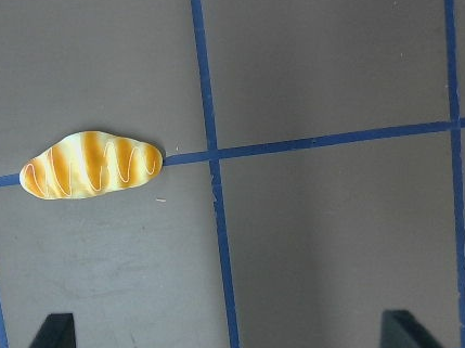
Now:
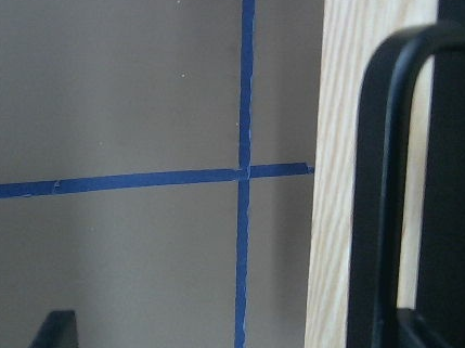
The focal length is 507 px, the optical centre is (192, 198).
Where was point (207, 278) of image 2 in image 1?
[430, 211]
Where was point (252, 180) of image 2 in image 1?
[462, 129]
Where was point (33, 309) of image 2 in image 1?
[299, 233]
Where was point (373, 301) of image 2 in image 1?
moved
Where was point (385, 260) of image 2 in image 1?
out of view
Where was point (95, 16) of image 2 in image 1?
[337, 22]
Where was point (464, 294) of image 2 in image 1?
out of view
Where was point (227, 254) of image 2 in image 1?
[445, 191]
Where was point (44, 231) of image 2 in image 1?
[306, 175]
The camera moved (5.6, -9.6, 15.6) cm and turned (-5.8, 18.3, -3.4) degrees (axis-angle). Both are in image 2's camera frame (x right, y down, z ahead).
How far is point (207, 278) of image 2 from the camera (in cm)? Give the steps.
Match in image 1: (430, 211)
Lens distortion: small
With the camera's turn undone = (430, 211) rotated by (5.8, -18.3, 3.4) degrees = (253, 169)
Parallax in y = 169 − 278 = -109 px
Pixels from centre = 169 − 198 = -29 px
Depth = (focal length × move down − pixels from centre × move ahead) ÷ parallax = (507 × (-9.6) − (-29) × 15.6) ÷ (-109) = (-4867.2 − (-452.4)) ÷ (-109) = -4414.8 ÷ (-109) = 40.5 cm
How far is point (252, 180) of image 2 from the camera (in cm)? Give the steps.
Match in image 1: (462, 129)
Lens distortion: small
With the camera's turn undone = (462, 129) rotated by (5.8, -18.3, 3.4) degrees = (286, 96)
Parallax in y = 96 − 180 = -84 px
Pixels from centre = 96 − 198 = -102 px
Depth = (focal length × move down − pixels from centre × move ahead) ÷ parallax = (507 × (-9.6) − (-102) × 15.6) ÷ (-84) = (-4867.2 − (-1591.2)) ÷ (-84) = -3276 ÷ (-84) = 39.0 cm
